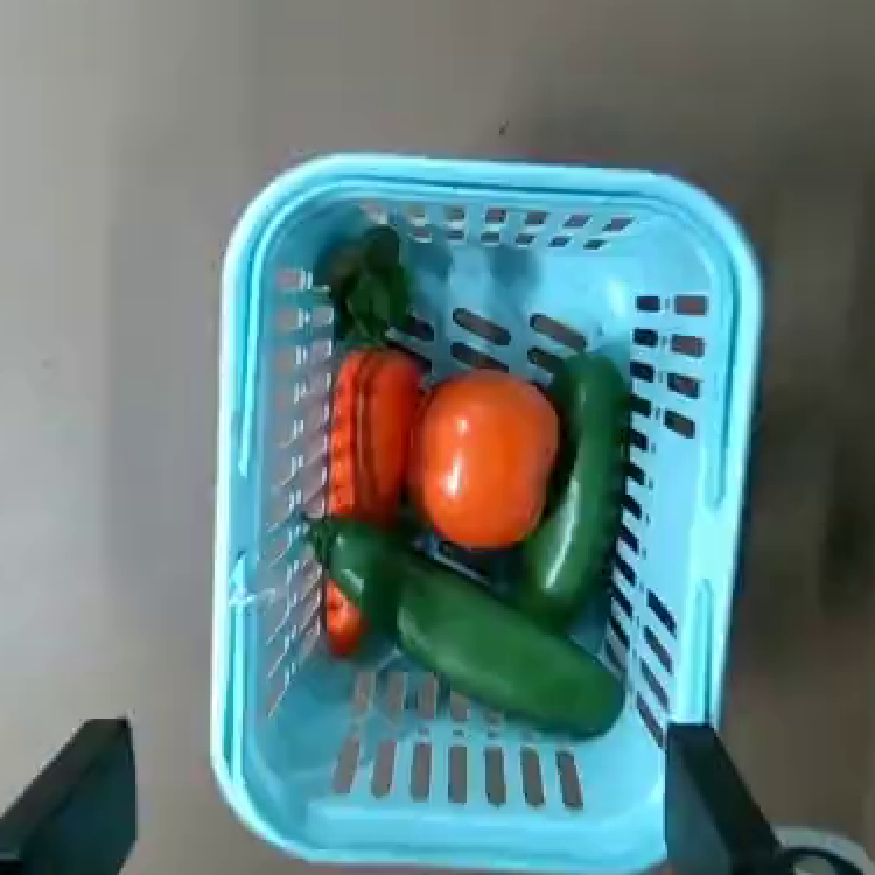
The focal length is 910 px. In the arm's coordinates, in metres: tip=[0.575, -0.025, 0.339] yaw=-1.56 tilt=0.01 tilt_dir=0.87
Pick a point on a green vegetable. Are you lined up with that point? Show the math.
Green vegetable: at (491, 654)
Spot straight below the gripper: (445, 469)
Gap right in the image ≈ 0.020 m
Gap up in the image ≈ -0.089 m
Image right, in the arm's axes = (cos(yaw), sin(yaw)) = (cos(-1.56), sin(-1.56)) = (0.011, -1.000)
Image up, in the arm's axes = (-sin(yaw), cos(yaw)) = (1.000, 0.011)
Move = gap right × image right + gap up × image up = 0.020 × (0.011, -1.000) + (-0.089) × (1.000, 0.011) = (-0.089, -0.021) m
New position = tip + move = (0.575, -0.025) + (-0.089, -0.021) = (0.486, -0.046) m
Length of the move = √((-0.089)² + (-0.021)²) = 0.091 m
Lined up (within 0.02 m)? 0.091 ≥ 0.02, so no
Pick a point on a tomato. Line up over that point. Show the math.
Tomato: at (486, 432)
Spot straight below the gripper: (445, 469)
Gap right in the image ≈ 0.019 m
Gap up in the image ≈ 0.017 m
Image right, in the arm's axes = (cos(yaw), sin(yaw)) = (cos(-1.56), sin(-1.56)) = (0.011, -1.000)
Image up, in the arm's axes = (-sin(yaw), cos(yaw)) = (1.000, 0.011)
Move = gap right × image right + gap up × image up = 0.019 × (0.011, -1.000) + 0.017 × (1.000, 0.011) = (0.017, -0.019) m
New position = tip + move = (0.575, -0.025) + (0.017, -0.019) = (0.592, -0.044) m
Length of the move = √(0.017² + (-0.019)²) = 0.025 m
Lined up before the move (within 0.02 m)? 0.025 ≥ 0.02, so no
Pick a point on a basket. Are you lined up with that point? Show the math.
Basket: at (351, 761)
Spot straight below the gripper: (445, 469)
Gap right in the image ≈ -0.044 m
Gap up in the image ≈ -0.129 m
Image right, in the arm's axes = (cos(yaw), sin(yaw)) = (cos(-1.56), sin(-1.56)) = (0.011, -1.000)
Image up, in the arm's axes = (-sin(yaw), cos(yaw)) = (1.000, 0.011)
Move = gap right × image right + gap up × image up = -0.044 × (0.011, -1.000) + (-0.129) × (1.000, 0.011) = (-0.129, 0.043) m
New position = tip + move = (0.575, -0.025) + (-0.129, 0.043) = (0.446, 0.018) m
Length of the move = √((-0.129)² + 0.043²) = 0.136 m
Lined up (within 0.02 m)? 0.136 ≥ 0.02, so no
